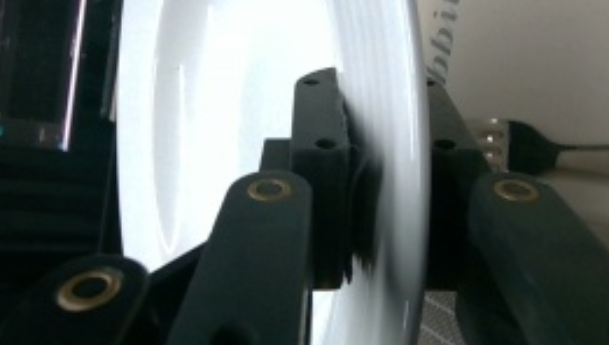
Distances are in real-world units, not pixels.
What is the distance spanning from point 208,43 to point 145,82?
0.117 feet

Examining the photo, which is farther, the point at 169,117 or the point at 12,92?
the point at 12,92

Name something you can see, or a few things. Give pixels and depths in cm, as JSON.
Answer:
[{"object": "fork", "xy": [537, 148], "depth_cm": 17.4}, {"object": "plate", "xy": [234, 87], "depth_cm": 20.2}]

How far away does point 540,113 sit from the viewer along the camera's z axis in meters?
0.176

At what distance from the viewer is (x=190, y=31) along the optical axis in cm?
20.0

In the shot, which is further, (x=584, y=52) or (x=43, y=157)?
(x=43, y=157)

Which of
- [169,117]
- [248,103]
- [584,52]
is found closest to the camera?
[584,52]

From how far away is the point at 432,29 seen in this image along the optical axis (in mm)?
238

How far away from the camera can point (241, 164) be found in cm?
20.0

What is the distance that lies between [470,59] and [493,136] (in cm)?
3.9

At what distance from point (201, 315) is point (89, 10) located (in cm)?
176.0

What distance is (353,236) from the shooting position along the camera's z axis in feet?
0.295

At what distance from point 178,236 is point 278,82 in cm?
8.9

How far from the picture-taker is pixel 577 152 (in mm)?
160

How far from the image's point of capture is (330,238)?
0.084m

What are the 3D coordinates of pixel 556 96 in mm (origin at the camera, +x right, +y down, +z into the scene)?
(88, -26, 170)

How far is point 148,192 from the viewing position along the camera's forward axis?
0.730ft

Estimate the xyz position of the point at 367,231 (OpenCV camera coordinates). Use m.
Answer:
(0.011, 0.010, 0.085)
